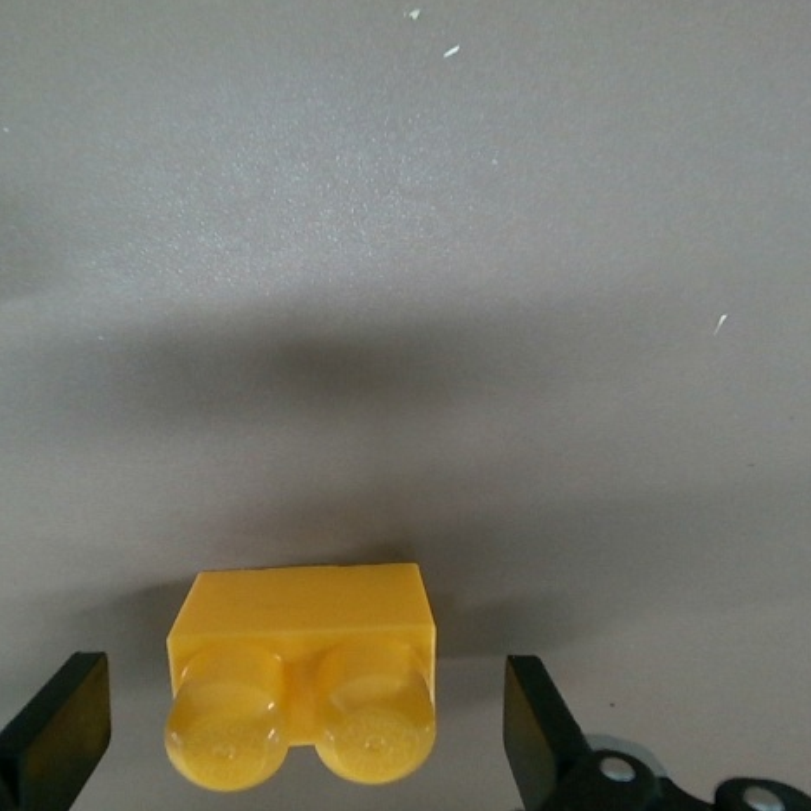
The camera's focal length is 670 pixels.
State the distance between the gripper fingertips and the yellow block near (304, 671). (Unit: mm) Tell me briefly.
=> The Euclidean distance from the gripper fingertips to the yellow block near (304, 671) is 10 mm.
